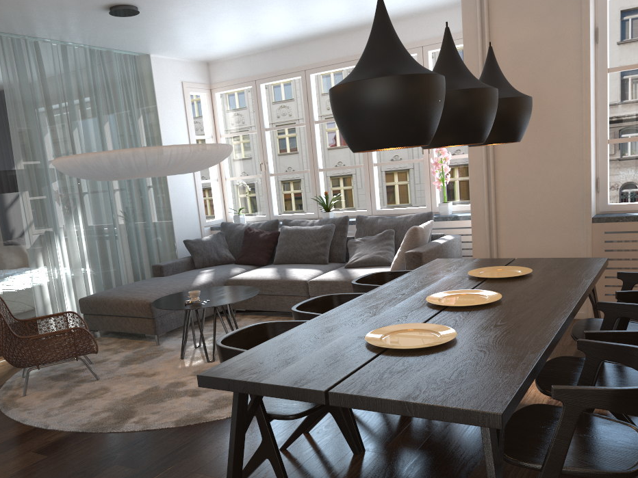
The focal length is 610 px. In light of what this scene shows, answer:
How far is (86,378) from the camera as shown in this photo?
14.5 feet

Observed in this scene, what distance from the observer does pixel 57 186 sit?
570 centimetres

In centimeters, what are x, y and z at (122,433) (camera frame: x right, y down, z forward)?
(-112, 111, 335)

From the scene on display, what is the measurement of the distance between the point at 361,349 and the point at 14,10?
4.14 metres

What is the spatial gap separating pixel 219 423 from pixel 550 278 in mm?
1993

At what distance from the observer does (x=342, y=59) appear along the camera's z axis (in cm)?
664

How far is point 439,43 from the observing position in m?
6.10

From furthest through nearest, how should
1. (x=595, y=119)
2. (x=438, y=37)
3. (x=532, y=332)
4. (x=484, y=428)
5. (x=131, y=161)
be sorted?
(x=438, y=37) > (x=595, y=119) > (x=131, y=161) > (x=532, y=332) > (x=484, y=428)

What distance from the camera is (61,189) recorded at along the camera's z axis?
18.9ft

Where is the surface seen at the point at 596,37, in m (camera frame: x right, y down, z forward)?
(2.11, -1.53, 4.77)

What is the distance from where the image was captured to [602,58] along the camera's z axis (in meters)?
4.76

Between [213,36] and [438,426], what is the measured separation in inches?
185

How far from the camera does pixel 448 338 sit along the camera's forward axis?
2.28 m

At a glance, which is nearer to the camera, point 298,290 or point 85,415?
point 85,415

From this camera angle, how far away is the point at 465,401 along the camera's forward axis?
1689 mm

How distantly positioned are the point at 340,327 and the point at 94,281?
162 inches

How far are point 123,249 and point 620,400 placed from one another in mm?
5489

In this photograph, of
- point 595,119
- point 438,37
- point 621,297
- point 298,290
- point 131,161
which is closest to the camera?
point 621,297

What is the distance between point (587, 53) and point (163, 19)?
11.4 ft

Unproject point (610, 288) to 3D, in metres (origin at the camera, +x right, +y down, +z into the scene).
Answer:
(2.26, 0.38, 4.70)

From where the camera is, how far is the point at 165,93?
6954mm

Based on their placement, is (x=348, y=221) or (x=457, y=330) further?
(x=348, y=221)

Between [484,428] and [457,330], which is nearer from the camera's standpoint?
[484,428]
